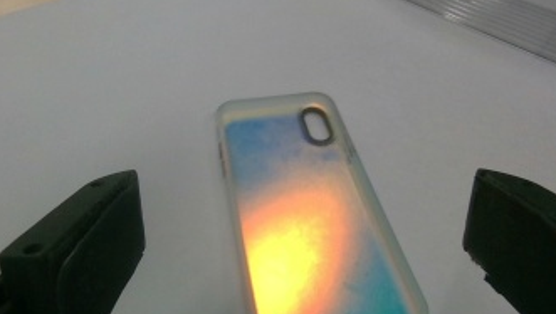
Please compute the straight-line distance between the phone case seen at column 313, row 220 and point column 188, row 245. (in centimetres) Roughly 6.3 centimetres
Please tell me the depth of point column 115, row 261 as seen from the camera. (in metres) Roughly 0.074 metres
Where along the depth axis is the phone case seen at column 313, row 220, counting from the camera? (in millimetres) Roughly 188 millimetres
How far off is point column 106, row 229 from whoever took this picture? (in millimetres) Roughly 71 millimetres
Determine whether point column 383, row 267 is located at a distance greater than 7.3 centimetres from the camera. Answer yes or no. Yes
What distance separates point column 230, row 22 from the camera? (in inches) Roughly 11.9 inches
